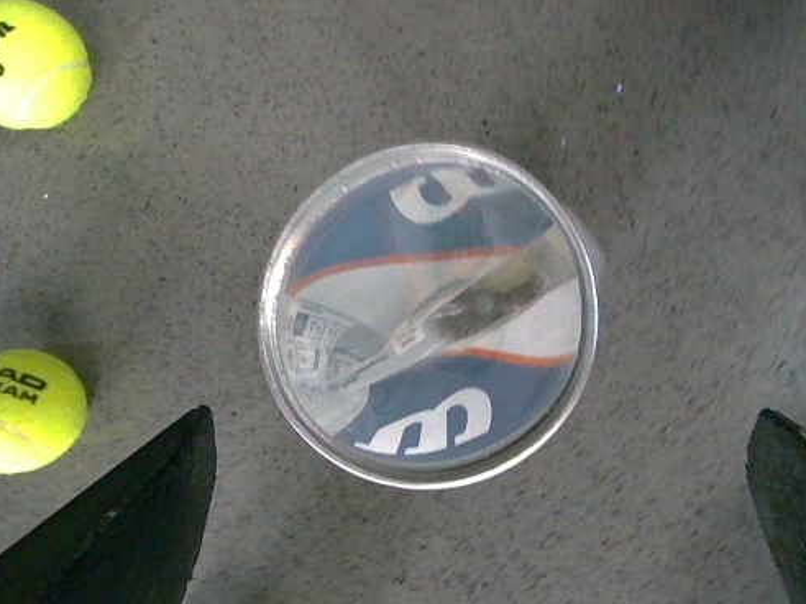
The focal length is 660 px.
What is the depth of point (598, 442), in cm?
33.0
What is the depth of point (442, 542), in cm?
34.2
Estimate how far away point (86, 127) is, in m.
0.39
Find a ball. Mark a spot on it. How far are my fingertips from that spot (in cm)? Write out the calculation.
Where the fingertips would meet: at (472, 436), depth ≈ 10.2 cm
Ball: at (15, 411), depth ≈ 32.8 cm
Forward = object depth − fingertip depth = 32.8 − 10.2 = 22.6 cm
Right of the fingertips ≈ -21.0 cm
Down from the fingertips ≈ 3.6 cm
Total distance = √(forward² + right² + down²) = √(22.6² + (-21.0)² + 3.6²) = 31.1 cm
